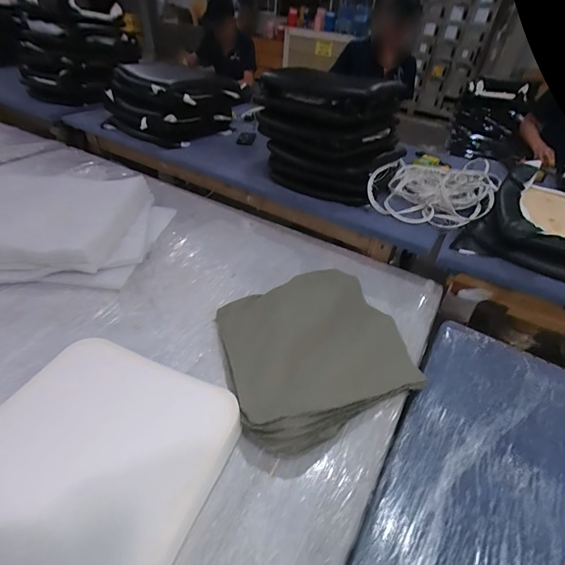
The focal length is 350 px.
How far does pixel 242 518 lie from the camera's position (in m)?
0.619

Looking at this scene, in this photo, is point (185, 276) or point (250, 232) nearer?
point (185, 276)

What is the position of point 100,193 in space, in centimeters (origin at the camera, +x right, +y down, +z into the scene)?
(-67.3, -32.9, 127.7)

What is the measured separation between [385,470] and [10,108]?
8.345ft

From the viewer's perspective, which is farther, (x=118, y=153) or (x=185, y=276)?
(x=118, y=153)

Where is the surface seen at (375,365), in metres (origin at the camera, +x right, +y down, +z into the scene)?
(0.233, 0.207, 0.867)

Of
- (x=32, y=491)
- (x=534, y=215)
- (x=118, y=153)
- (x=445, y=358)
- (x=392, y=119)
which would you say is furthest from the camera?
(x=118, y=153)

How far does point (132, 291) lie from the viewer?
103.2cm

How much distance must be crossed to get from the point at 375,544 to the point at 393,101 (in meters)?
1.236

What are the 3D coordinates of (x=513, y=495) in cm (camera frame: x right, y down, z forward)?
(44.8, 41.4, 67.1)

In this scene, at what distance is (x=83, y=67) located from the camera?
1675mm

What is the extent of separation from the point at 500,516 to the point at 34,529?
32.25 inches

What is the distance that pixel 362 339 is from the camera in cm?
89.4

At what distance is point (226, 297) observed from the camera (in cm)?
106.4

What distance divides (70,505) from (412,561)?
0.590 meters

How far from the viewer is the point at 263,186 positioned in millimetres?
1371

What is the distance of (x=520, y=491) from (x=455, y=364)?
0.990ft

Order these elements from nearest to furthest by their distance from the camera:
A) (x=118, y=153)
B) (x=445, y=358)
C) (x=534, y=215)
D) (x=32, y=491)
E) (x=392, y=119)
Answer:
(x=32, y=491), (x=445, y=358), (x=534, y=215), (x=392, y=119), (x=118, y=153)

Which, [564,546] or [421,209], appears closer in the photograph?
[564,546]

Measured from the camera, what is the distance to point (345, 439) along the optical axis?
73.7 cm

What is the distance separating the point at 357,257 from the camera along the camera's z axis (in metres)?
1.276

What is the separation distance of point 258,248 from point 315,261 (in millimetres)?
213

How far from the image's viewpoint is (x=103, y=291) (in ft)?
3.379
